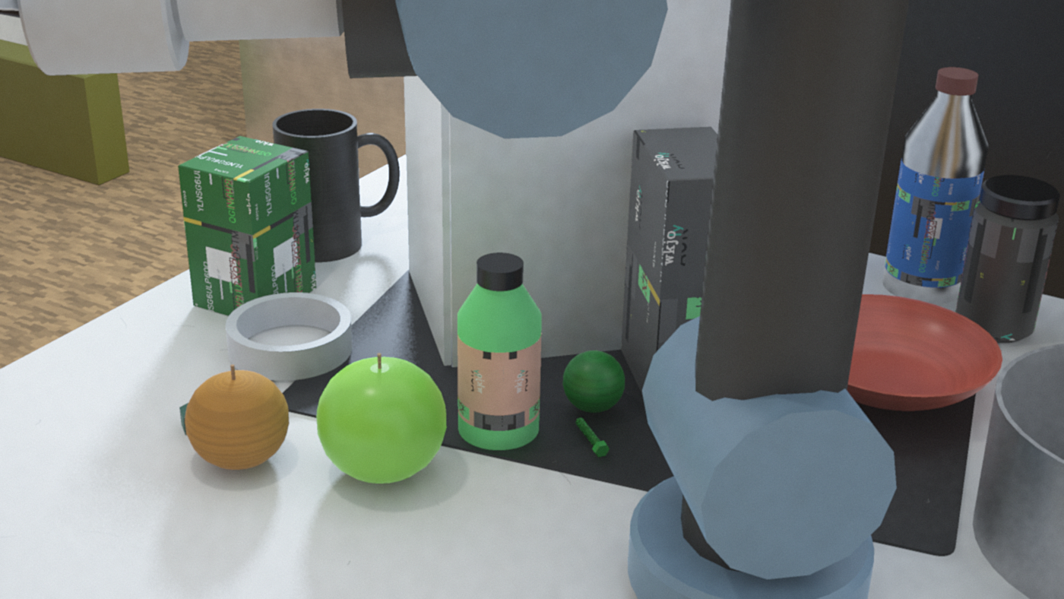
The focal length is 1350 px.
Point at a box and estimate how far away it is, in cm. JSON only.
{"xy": [247, 223], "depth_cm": 100.1}
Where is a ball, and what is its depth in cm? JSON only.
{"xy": [593, 381], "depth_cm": 90.7}
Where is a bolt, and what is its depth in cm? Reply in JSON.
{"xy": [593, 438], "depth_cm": 89.1}
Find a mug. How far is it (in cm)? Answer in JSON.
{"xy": [336, 175], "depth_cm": 111.1}
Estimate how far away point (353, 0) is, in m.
0.53
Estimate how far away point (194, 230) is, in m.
1.03
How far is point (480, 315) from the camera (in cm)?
85.3
